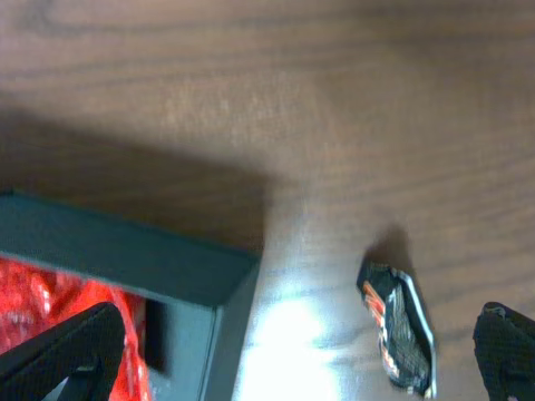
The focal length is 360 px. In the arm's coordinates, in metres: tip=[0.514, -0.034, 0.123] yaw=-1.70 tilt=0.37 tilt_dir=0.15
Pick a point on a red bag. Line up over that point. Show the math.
Red bag: at (9, 300)
Where the gripper would land: (321, 239)
Offset right in the picture ≈ -0.167 m
Offset up in the picture ≈ -0.029 m
Picture right, in the arm's axes = (cos(yaw), sin(yaw)) = (cos(-1.70), sin(-1.70)) = (-0.129, -0.992)
Picture up, in the arm's axes = (-sin(yaw), cos(yaw)) = (0.992, -0.129)
Move = offset right × picture right + offset up × picture up = -0.167 × (-0.129, -0.992) + (-0.029) × (0.992, -0.129) = (-0.007, 0.169) m
Target = tip + move = (0.514, -0.034) + (-0.007, 0.169) = (0.507, 0.135) m
Distance to move = √((-0.007)² + 0.169²) = 0.169 m
Lined up before moving (within 0.02 m)? 0.169 ≥ 0.02, so no
